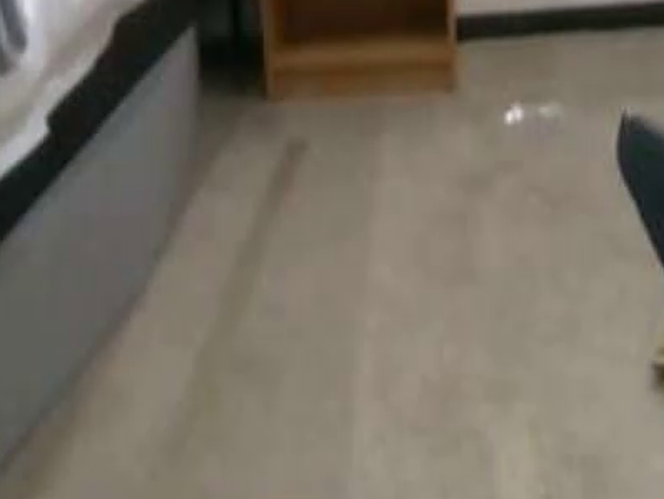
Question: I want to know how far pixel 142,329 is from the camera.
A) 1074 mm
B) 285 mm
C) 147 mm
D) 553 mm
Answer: A) 1074 mm

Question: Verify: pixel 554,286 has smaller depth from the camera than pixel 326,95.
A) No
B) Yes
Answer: B) Yes

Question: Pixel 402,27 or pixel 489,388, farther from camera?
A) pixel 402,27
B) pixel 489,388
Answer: A) pixel 402,27

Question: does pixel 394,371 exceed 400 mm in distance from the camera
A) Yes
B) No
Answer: A) Yes

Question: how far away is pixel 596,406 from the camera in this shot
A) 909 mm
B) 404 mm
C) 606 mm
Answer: A) 909 mm

